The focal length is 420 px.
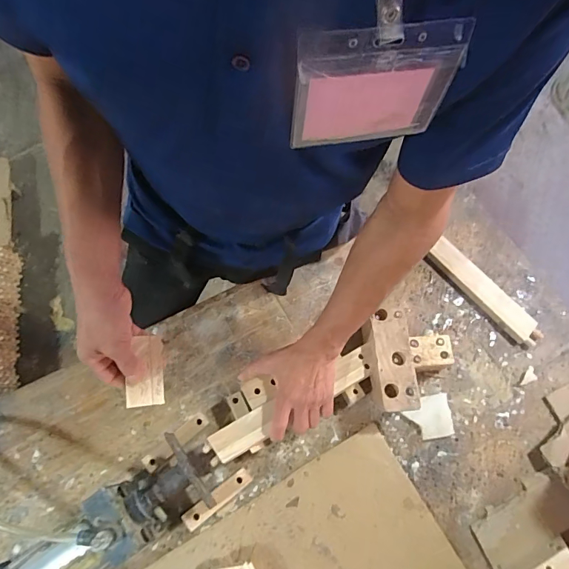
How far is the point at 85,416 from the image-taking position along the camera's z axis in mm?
670

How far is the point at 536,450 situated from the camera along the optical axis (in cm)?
65.3

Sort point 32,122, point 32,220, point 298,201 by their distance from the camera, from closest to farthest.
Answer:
point 298,201
point 32,220
point 32,122

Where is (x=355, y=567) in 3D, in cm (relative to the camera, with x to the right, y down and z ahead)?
(10.3, 40.8, 60.2)

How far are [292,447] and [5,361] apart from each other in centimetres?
97.6

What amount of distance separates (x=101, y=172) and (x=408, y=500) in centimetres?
61.8

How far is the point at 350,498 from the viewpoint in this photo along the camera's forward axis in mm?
628

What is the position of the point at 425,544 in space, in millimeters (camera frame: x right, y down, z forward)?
(208, 383, 613)

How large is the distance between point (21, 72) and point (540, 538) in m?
2.258

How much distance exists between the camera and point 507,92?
282 millimetres

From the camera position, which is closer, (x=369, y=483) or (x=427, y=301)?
(x=369, y=483)

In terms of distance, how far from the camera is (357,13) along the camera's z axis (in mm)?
214

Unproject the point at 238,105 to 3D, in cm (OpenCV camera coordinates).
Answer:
(-3.0, -11.8, 27.5)

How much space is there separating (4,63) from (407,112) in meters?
2.107

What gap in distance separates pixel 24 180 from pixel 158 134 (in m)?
1.524

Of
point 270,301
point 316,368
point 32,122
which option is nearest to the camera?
point 316,368

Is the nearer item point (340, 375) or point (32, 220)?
point (340, 375)

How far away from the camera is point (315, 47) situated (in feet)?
0.750

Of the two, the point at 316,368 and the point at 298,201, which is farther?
the point at 316,368

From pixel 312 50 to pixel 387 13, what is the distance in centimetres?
4.2

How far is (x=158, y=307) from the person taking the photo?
717 millimetres

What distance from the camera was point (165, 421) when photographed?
0.671 metres

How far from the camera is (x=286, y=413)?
604 mm
